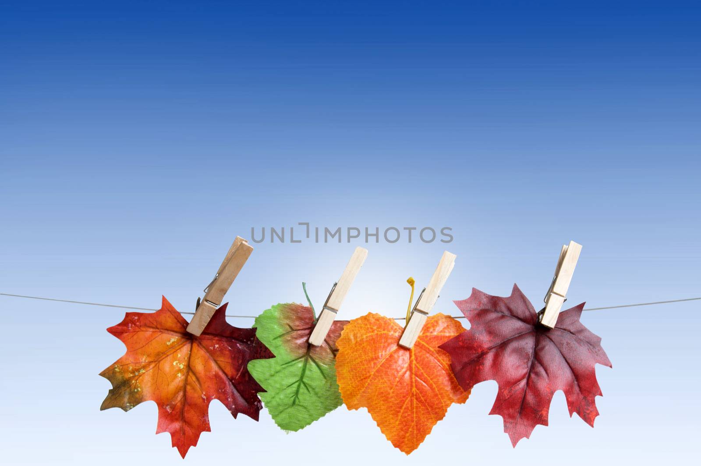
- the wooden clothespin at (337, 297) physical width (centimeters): 1.1
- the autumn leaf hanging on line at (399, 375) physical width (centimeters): 8.9
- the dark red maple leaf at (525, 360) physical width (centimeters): 11.5
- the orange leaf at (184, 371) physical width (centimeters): 10.6
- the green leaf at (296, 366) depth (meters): 0.559
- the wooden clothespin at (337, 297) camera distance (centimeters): 55.5
